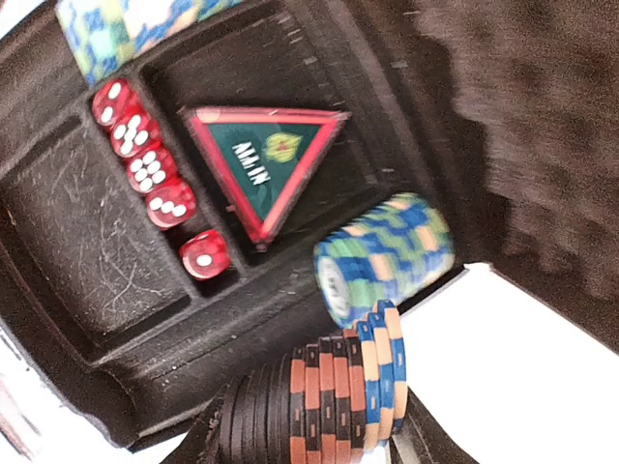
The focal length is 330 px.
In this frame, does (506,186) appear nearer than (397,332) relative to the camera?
No

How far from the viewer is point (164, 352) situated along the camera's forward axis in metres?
0.149

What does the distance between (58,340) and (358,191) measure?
0.163 meters

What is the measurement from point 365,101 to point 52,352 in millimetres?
178

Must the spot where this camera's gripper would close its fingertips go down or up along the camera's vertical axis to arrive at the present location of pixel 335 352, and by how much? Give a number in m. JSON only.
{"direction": "up", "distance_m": 0.023}

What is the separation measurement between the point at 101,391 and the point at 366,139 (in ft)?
0.581

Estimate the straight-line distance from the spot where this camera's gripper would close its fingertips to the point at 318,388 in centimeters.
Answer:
3.0

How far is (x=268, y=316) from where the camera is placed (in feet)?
0.515

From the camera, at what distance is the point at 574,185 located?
0.251 ft

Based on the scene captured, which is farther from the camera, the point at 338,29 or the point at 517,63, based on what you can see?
the point at 338,29

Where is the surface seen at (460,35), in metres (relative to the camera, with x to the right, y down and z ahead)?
(0.050, -0.066, 0.090)

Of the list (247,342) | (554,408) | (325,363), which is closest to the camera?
(325,363)

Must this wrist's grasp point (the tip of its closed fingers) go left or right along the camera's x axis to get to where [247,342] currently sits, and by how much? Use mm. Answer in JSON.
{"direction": "left", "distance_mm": 33}

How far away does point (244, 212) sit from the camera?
13.8 cm

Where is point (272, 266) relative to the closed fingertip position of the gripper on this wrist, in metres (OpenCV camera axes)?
(-0.018, -0.037, 0.045)

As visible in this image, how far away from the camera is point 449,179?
12.5 centimetres

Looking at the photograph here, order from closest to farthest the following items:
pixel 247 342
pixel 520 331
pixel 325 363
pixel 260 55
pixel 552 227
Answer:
pixel 325 363 → pixel 552 227 → pixel 260 55 → pixel 247 342 → pixel 520 331

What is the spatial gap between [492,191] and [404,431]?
0.100m

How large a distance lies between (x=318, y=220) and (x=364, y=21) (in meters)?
0.086

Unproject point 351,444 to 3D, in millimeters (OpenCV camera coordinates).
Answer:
(9, 47, 62)

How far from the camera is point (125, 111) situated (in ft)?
0.358

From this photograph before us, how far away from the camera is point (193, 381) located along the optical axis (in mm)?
150

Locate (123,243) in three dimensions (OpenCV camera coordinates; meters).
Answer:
(-0.085, 0.006, 0.133)

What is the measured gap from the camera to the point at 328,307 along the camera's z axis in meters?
0.148

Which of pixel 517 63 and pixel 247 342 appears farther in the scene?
pixel 247 342

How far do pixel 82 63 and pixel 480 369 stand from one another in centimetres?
29.5

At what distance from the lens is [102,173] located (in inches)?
4.91
